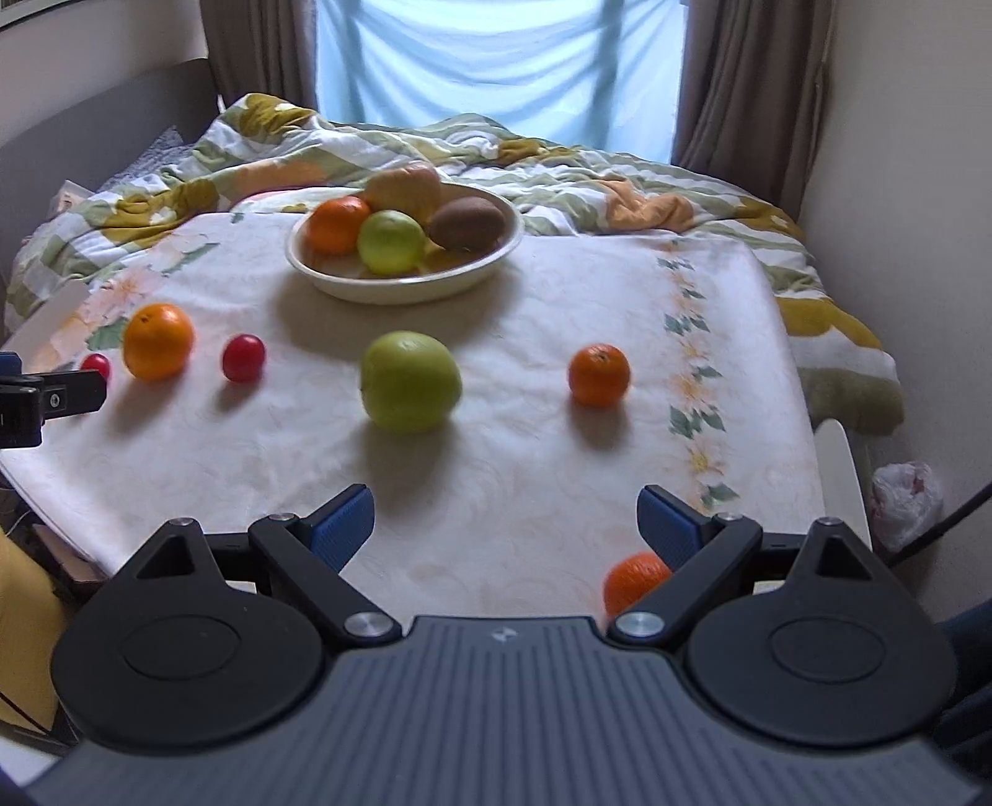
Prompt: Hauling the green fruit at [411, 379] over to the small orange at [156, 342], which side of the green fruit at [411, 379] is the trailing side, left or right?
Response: right

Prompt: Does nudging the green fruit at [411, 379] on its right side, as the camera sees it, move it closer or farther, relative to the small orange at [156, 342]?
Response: closer

